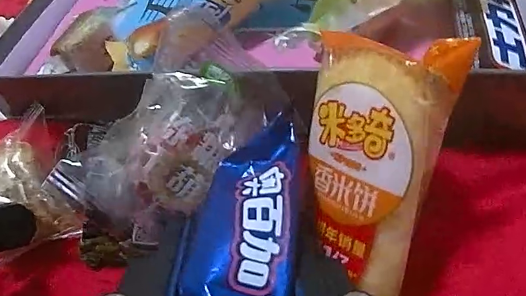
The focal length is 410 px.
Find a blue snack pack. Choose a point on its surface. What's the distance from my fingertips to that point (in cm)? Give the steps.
Where the fingertips would meet: at (240, 234), depth ~ 12.9 cm
Blue snack pack: at (235, 282), depth ~ 8.3 cm
Forward = object depth - fingertip depth = 8.3 - 12.9 = -4.6 cm
Right of the fingertips ~ -0.1 cm
Down from the fingertips ~ -0.2 cm
Total distance = sqrt(forward**2 + right**2 + down**2) = sqrt((-4.6)**2 + (-0.1)**2 + (-0.2)**2) = 4.6 cm
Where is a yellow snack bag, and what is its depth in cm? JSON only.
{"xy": [382, 106], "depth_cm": 9.5}
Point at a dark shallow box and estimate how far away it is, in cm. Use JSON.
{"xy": [503, 109], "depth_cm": 11.7}
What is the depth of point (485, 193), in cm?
12.0
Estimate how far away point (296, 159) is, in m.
0.104
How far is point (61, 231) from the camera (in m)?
0.160
